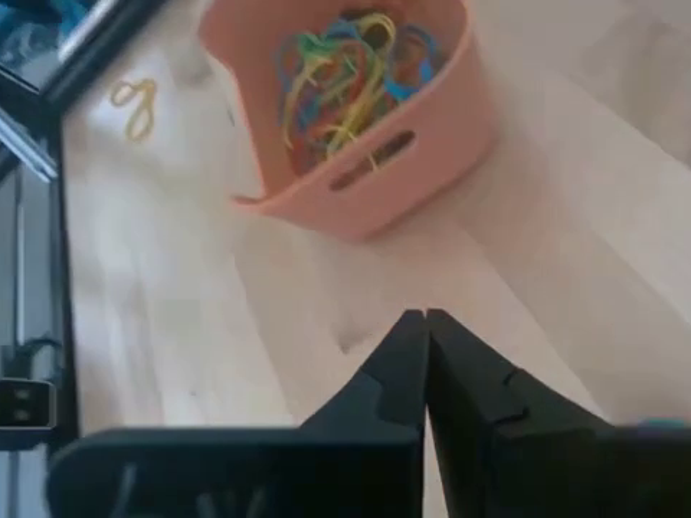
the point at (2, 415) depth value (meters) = 0.355
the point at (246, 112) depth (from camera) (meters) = 0.307
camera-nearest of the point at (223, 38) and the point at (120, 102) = point at (223, 38)
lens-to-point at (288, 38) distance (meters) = 0.346
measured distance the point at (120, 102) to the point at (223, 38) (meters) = 0.291
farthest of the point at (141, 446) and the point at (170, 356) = point at (170, 356)
